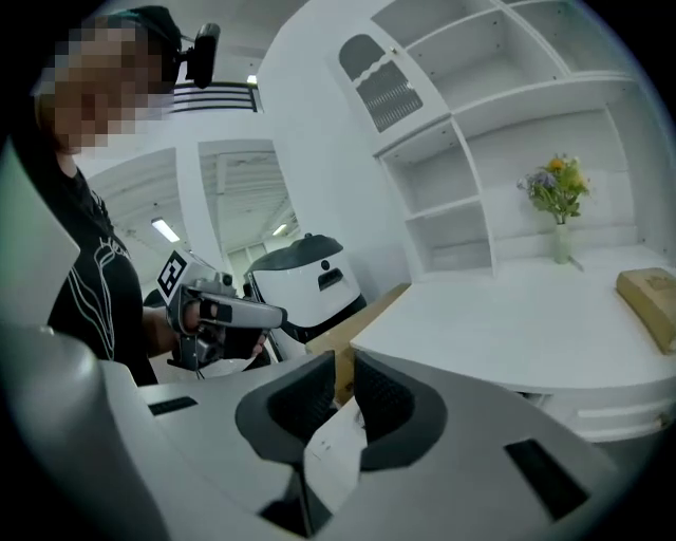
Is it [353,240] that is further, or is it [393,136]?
[353,240]

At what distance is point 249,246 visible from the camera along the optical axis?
5210 mm

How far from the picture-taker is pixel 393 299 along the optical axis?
75.0cm

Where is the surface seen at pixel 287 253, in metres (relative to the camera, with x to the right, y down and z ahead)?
(-0.264, -0.094, 0.784)

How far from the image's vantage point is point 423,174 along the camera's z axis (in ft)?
2.079

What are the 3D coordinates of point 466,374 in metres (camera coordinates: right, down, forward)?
(0.200, 0.163, 0.186)

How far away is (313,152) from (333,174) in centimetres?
30.5

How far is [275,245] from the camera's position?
5.411 metres

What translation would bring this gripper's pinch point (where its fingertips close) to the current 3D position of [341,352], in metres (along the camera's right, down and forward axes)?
(0.013, 0.217, 0.391)

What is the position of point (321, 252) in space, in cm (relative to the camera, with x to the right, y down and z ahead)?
(-9.7, -10.4, 83.8)

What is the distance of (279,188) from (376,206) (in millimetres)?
2803

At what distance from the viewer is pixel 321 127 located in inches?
36.51

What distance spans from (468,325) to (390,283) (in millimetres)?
736

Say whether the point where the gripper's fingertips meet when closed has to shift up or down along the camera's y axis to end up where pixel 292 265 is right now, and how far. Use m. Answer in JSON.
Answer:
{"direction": "up", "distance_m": 0.081}

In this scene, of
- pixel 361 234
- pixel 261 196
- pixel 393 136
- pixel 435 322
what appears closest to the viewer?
pixel 435 322

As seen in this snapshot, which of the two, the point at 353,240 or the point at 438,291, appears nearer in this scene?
the point at 438,291

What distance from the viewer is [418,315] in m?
0.397

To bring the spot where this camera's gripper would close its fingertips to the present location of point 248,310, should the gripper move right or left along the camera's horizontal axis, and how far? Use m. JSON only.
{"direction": "left", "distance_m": 0.098}

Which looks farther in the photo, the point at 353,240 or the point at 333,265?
the point at 353,240

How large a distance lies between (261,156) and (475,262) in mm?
2661

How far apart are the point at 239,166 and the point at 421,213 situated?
2.528 meters

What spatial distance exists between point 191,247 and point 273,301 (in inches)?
36.34

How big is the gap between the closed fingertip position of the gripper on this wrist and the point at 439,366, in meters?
0.243

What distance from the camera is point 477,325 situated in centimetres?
26.8

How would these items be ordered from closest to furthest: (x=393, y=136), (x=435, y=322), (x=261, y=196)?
1. (x=435, y=322)
2. (x=393, y=136)
3. (x=261, y=196)

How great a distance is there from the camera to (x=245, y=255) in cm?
519.2

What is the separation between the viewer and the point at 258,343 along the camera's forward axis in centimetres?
19.6
